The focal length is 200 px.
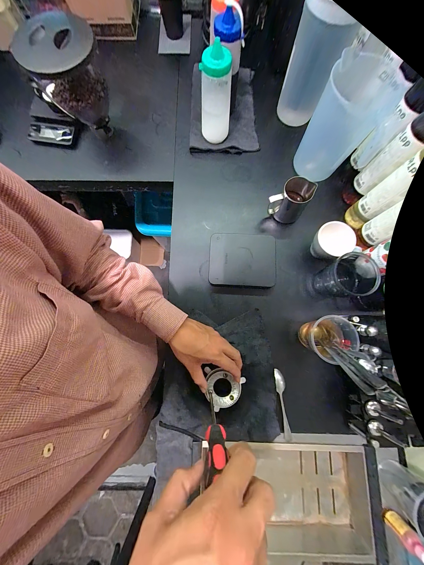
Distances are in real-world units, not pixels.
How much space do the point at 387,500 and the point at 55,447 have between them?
0.614 m

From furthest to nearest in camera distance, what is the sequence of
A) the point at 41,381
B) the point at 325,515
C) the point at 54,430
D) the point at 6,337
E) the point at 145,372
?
the point at 325,515, the point at 145,372, the point at 54,430, the point at 41,381, the point at 6,337

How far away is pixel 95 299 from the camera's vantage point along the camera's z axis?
13.51 inches

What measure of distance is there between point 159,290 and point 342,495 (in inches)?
23.55

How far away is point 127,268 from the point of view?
14.01 inches

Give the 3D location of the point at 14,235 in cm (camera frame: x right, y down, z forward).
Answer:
(-19.4, -4.6, 19.3)

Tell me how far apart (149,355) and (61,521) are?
0.744 ft

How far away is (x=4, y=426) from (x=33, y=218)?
0.197 m

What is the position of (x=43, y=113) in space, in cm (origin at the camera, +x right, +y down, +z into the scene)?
(-47.0, -47.3, 54.9)

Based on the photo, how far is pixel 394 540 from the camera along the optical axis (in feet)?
1.275

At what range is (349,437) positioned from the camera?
420 mm

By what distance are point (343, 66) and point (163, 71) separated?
0.533 metres

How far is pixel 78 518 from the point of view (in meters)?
1.285

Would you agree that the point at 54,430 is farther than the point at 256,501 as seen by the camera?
Yes

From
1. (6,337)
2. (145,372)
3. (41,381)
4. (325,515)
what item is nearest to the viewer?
(6,337)

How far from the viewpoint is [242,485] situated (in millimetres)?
158

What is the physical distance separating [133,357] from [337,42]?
2.445 ft

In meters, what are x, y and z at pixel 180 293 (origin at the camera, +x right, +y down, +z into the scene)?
(-0.079, 0.028, 0.487)

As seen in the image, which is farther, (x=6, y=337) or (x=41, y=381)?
(x=41, y=381)

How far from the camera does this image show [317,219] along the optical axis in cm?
54.8

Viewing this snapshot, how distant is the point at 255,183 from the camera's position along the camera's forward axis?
0.552m

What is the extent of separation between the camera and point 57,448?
21.2 centimetres

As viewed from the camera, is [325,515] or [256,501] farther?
[325,515]
